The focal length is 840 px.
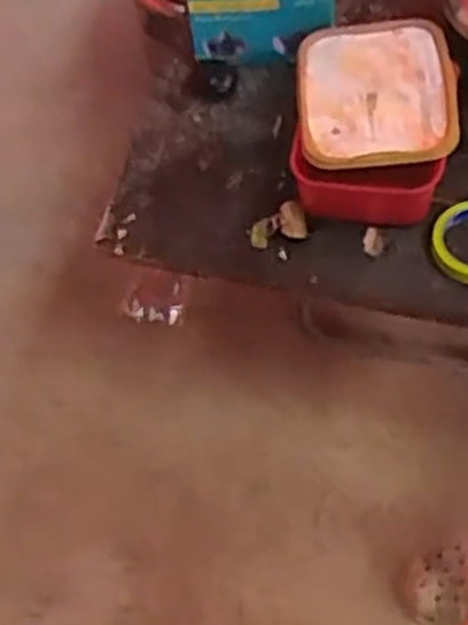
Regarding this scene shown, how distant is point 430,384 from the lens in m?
1.161

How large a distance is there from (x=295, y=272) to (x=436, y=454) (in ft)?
1.158

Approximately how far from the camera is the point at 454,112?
3.053 ft

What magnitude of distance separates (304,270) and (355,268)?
0.056m

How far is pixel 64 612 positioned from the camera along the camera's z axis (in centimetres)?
105.1

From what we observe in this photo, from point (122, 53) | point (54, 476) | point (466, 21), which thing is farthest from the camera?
point (122, 53)

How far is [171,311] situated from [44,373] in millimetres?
208

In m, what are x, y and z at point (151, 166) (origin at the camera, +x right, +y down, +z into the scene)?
(-0.098, -0.170, 1.035)

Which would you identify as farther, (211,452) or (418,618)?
(211,452)

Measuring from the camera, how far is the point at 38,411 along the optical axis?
1207mm

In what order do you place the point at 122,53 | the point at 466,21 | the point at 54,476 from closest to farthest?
the point at 466,21, the point at 54,476, the point at 122,53

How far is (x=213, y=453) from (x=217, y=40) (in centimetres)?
53.0

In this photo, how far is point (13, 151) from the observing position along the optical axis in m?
1.482

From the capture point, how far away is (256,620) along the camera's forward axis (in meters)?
1.047

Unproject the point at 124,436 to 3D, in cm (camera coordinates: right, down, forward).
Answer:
(-15.8, 17.9, 119.5)

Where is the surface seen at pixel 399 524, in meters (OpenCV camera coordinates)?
(0.217, 0.278, 1.082)

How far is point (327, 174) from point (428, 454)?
42.4 centimetres

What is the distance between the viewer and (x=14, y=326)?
1.250m

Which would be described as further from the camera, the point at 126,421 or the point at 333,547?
the point at 126,421

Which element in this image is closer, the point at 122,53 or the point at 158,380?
the point at 158,380

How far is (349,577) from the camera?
105.9cm

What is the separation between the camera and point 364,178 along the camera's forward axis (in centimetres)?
90.9
